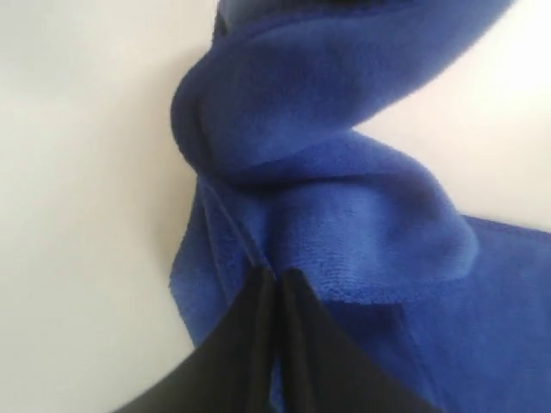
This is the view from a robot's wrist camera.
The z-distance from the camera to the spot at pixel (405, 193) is 0.205 m.
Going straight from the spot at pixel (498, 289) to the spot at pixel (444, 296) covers 0.028 m.
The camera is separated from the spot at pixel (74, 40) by 0.222 m.
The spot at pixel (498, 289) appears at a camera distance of 0.206 m.
